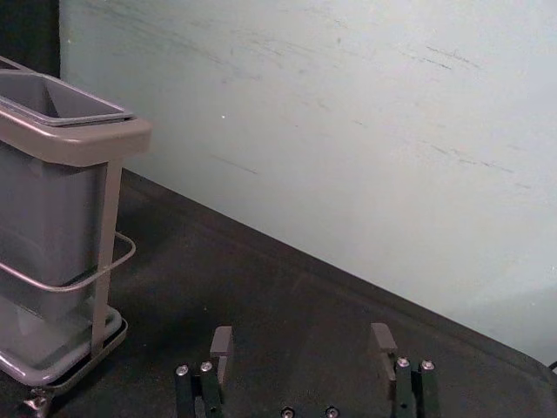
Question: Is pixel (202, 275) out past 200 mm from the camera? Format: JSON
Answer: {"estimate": true}

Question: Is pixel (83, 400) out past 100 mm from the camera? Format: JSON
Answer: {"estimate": true}

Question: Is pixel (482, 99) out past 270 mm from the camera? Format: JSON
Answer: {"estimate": true}

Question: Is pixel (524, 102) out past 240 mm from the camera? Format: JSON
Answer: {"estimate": true}

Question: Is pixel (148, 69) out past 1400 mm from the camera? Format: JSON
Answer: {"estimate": false}

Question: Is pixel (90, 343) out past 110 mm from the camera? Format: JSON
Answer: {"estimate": true}

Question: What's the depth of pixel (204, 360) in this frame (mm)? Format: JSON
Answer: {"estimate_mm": 257}

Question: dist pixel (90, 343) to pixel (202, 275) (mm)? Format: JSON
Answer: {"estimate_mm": 131}

